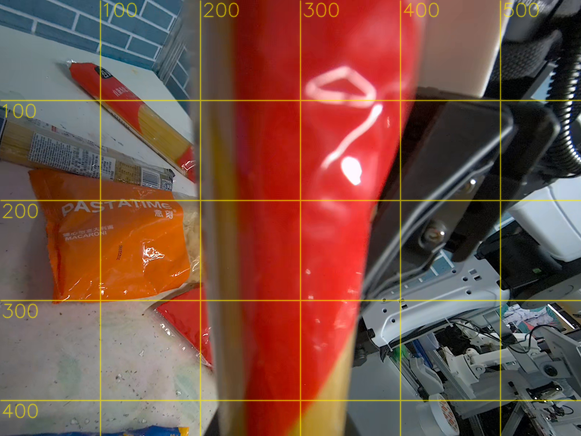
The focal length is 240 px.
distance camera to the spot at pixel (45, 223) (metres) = 0.275
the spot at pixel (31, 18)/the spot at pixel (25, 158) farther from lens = spot at pixel (31, 18)
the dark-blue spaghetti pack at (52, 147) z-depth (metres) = 0.304
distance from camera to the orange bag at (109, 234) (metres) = 0.274
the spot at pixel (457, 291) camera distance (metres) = 0.350
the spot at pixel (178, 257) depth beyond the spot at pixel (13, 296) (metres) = 0.108
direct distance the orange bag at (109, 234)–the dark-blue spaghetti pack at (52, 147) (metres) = 0.140
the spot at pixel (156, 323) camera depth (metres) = 0.299
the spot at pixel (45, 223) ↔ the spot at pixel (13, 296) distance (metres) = 0.089
